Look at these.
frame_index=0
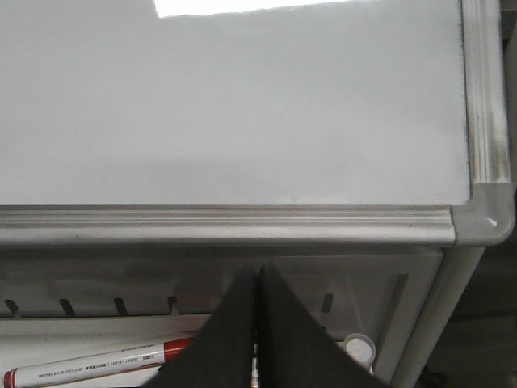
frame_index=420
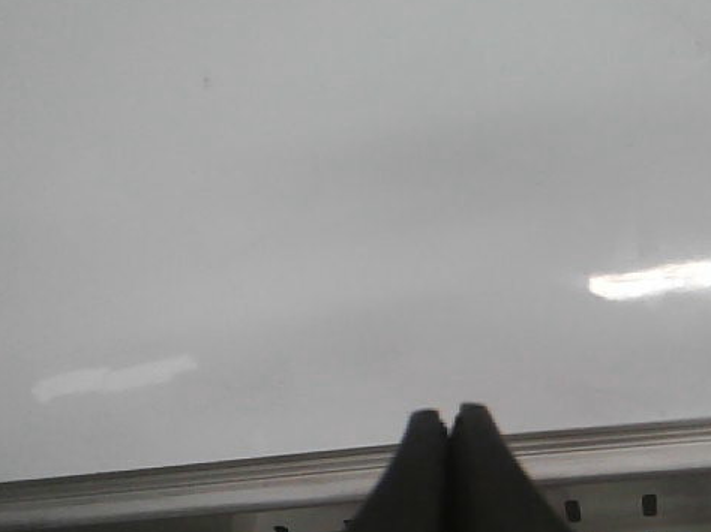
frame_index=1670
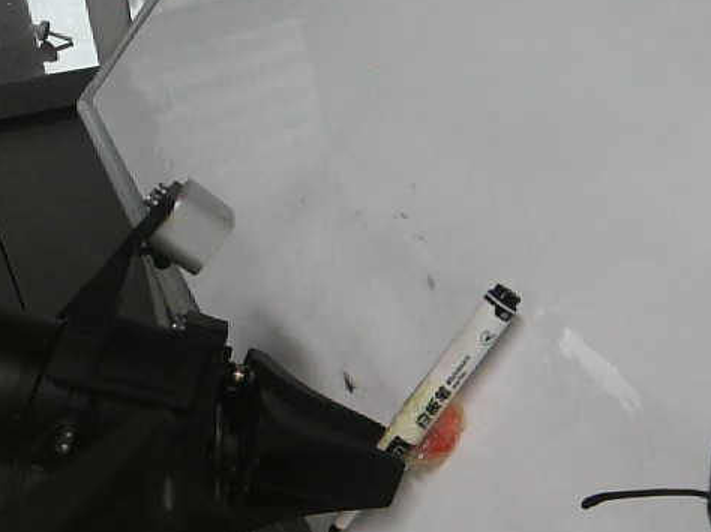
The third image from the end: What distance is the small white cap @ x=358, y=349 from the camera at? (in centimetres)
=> Close to 22.4 centimetres.
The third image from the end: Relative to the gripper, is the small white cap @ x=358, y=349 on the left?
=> No.
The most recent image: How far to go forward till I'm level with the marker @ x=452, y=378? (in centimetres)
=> 17.7 centimetres.
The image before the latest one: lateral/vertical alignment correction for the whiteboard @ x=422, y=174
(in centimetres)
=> 1.2 centimetres to the left and 0.4 centimetres up, roughly.
